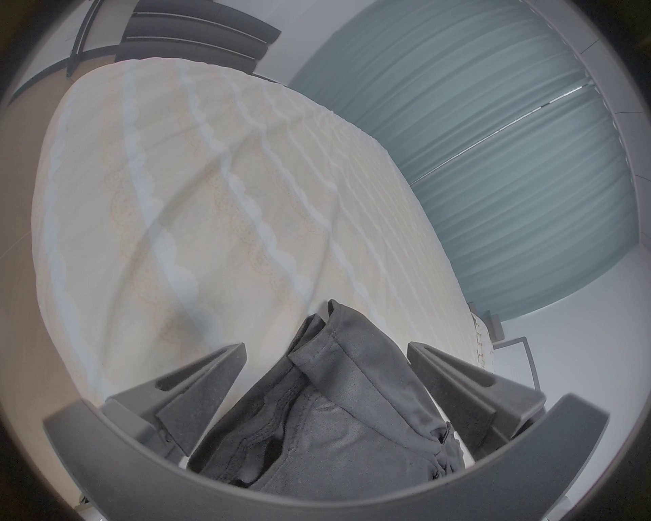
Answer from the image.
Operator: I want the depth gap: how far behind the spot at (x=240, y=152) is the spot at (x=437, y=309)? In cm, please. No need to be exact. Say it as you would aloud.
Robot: Twenty-eight centimetres
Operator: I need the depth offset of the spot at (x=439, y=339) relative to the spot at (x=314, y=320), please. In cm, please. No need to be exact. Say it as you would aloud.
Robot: Twenty-three centimetres
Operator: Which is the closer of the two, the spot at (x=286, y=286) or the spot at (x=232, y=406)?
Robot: The spot at (x=232, y=406)
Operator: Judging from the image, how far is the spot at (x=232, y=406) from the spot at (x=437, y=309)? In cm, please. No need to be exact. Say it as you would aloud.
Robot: Fifty-two centimetres
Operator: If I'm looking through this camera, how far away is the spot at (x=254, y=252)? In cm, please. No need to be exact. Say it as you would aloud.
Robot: Fourteen centimetres
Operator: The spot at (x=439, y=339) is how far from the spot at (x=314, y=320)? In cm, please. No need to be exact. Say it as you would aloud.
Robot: Forty-one centimetres
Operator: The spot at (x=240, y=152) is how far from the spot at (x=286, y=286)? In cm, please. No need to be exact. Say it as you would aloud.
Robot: Fifteen centimetres
